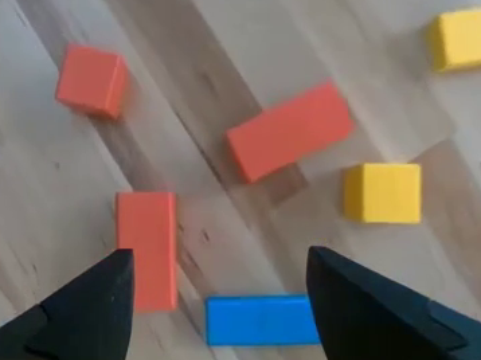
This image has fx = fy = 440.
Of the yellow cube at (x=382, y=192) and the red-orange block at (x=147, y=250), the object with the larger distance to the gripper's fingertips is the yellow cube.
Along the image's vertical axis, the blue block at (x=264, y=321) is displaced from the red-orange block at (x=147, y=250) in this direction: down.
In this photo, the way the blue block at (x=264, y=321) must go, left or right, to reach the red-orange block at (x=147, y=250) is left.
